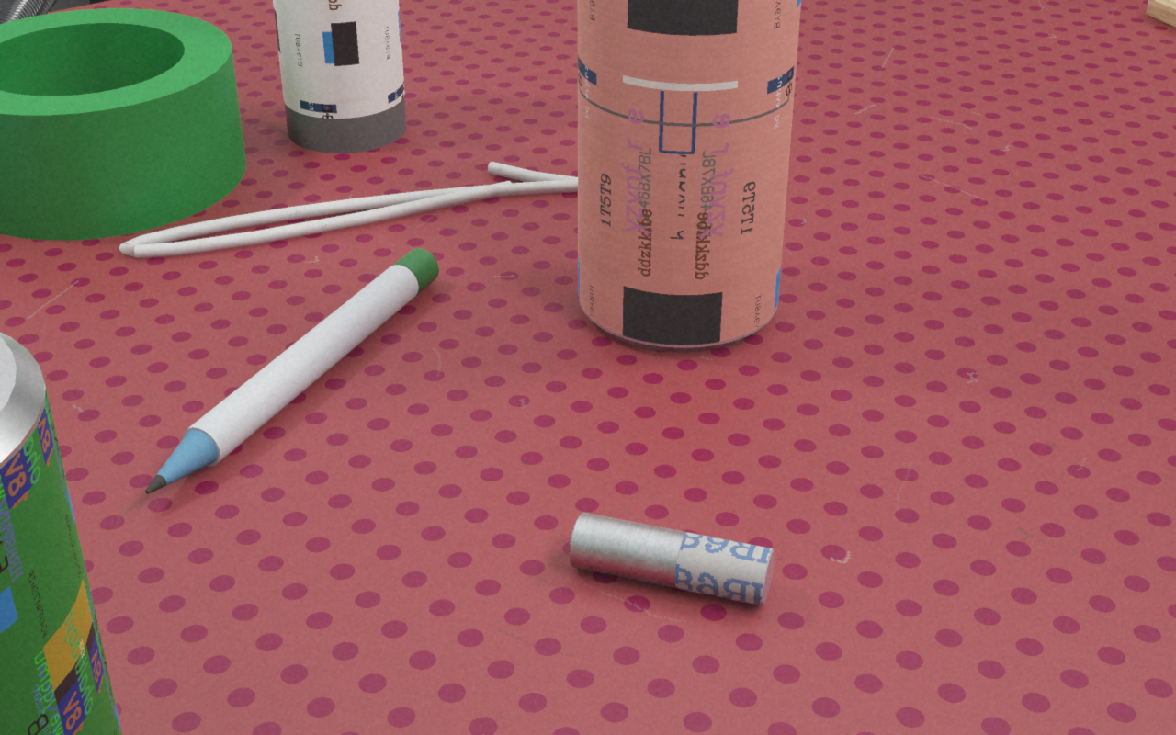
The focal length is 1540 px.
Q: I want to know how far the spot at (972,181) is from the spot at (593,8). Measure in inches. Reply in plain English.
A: They're about 8.5 inches apart.
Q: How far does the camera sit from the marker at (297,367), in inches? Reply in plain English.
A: It's roughly 18.1 inches from the lens.
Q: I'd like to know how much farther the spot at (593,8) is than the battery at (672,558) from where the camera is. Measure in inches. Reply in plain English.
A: 2.3 inches, approximately.
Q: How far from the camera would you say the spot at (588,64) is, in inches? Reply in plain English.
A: Looks like 17.8 inches.
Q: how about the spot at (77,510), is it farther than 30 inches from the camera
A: no
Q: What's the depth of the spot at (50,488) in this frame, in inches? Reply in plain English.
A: Roughly 10.7 inches from the viewpoint.
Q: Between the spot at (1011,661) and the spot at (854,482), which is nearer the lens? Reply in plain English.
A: The closer one is the spot at (1011,661).
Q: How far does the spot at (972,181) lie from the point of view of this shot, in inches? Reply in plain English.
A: 23.5 inches or so.
